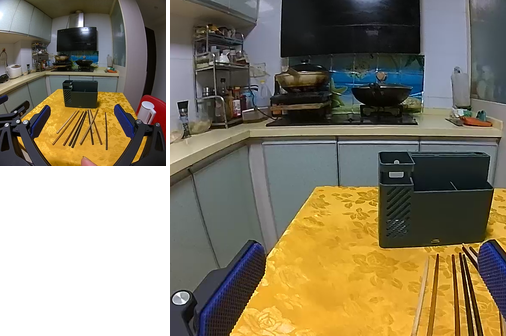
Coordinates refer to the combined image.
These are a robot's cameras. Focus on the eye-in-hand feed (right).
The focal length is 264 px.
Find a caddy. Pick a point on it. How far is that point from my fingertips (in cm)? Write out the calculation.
Where the fingertips would meet: at (369, 239), depth ≈ 13.1 cm
Caddy: at (435, 201), depth ≈ 44.4 cm
Ahead = object depth - fingertip depth = 44.4 - 13.1 = 31.3 cm
Right of the fingertips ≈ 11.3 cm
Down from the fingertips ≈ 1.7 cm
Straight-line distance = sqrt(ahead^2 + right^2 + down^2) = sqrt(31.3^2 + 11.3^2 + 1.7^2) = 33.3 cm
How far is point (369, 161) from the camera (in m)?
1.186
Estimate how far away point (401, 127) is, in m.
1.137
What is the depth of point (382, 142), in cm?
115.7
